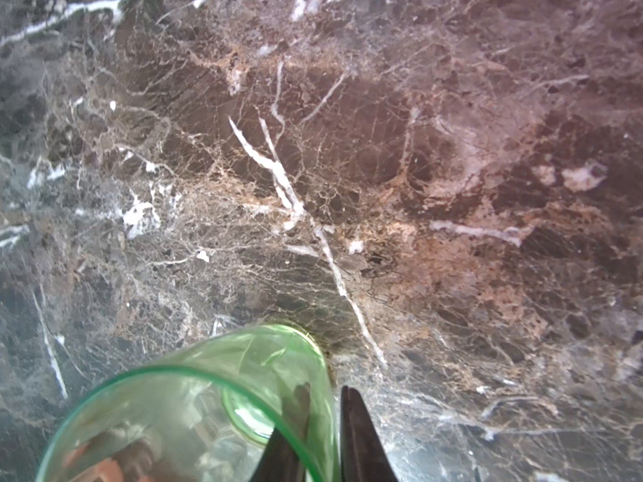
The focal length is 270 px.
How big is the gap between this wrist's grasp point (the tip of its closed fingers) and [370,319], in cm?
6.3

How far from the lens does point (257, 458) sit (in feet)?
0.364

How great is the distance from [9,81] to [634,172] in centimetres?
44.4

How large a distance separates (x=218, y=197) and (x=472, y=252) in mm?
153

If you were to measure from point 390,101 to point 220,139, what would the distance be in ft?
0.358

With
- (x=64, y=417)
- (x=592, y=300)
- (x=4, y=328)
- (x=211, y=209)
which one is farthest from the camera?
(x=4, y=328)

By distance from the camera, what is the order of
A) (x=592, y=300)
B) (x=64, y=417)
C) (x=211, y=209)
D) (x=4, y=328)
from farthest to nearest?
(x=4, y=328)
(x=64, y=417)
(x=211, y=209)
(x=592, y=300)

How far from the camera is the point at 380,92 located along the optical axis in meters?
0.155

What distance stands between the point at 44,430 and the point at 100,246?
144mm

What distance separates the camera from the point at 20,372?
0.713 feet

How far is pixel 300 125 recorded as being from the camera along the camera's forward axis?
0.166 m

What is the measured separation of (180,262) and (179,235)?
0.017 m

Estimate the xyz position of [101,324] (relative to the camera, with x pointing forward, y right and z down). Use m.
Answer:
(0.197, -0.162, 0.058)

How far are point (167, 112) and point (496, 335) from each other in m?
0.241

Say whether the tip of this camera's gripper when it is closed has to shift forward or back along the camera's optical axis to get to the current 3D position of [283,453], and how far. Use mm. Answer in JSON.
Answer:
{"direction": "back", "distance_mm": 30}

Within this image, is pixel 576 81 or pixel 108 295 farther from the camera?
pixel 108 295

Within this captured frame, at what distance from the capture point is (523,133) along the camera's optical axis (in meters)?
0.135

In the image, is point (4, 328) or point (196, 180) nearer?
point (196, 180)

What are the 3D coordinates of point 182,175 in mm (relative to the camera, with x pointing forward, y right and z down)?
(187, -95, -42)

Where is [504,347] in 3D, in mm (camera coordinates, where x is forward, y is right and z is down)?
(130, 89, 49)

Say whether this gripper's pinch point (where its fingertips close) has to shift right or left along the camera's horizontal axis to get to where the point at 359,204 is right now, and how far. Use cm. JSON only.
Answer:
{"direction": "right", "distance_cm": 2.3}

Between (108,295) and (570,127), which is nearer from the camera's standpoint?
(570,127)

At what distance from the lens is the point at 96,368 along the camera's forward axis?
0.644 ft

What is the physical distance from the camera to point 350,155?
157 millimetres

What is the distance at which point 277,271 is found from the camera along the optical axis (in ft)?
0.538

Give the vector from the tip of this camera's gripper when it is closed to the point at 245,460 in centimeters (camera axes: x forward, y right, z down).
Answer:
(1.6, -3.0, 3.1)

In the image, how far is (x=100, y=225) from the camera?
8.02 inches
